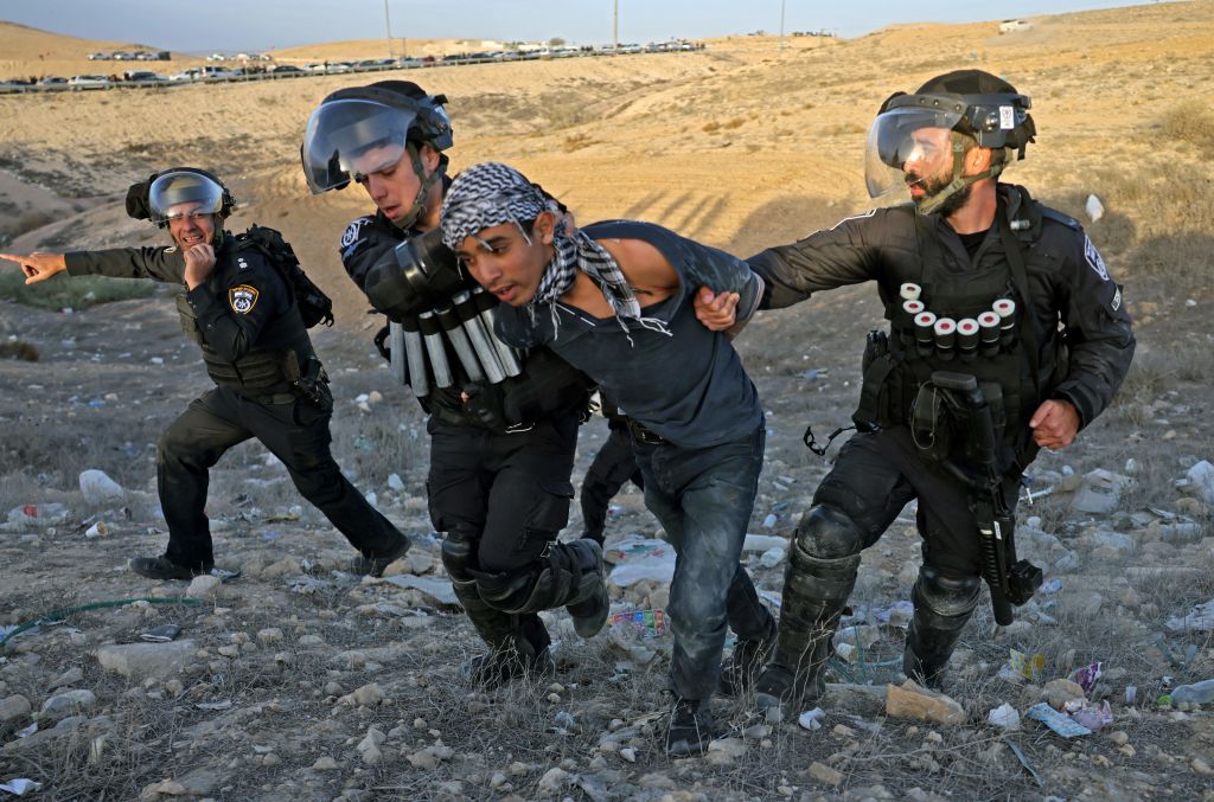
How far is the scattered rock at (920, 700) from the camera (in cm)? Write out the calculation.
Endpoints: (885, 698), (964, 710)
Real size ≈ 24.8 cm
Size in the image = √((964 − 885)² + (710 − 698)²) = 80 px
Focal length ≈ 1080 px
Distance = focal length × real size / size in the image = 1080 × 24.8 / 80 = 334.8 cm
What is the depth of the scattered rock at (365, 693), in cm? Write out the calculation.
Endpoints: (342, 702), (382, 687)
Real size ≈ 13.8 cm
Size in the image = √((382 − 342)² + (702 − 687)²) = 43 px
Distance = focal length × real size / size in the image = 1080 × 13.8 / 43 = 346.6 cm
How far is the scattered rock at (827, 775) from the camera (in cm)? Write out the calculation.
Endpoints: (808, 767), (841, 781)
Real size ≈ 10.0 cm
Size in the image = √((841 − 808)² + (781 − 767)²) = 36 px
Distance = focal length × real size / size in the image = 1080 × 10.0 / 36 = 300.0 cm
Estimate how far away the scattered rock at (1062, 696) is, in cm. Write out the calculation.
Endpoints: (1042, 694), (1085, 694)
Real size ≈ 13.6 cm
Size in the image = 1085 − 1042 = 43 px
Distance = focal length × real size / size in the image = 1080 × 13.6 / 43 = 341.6 cm
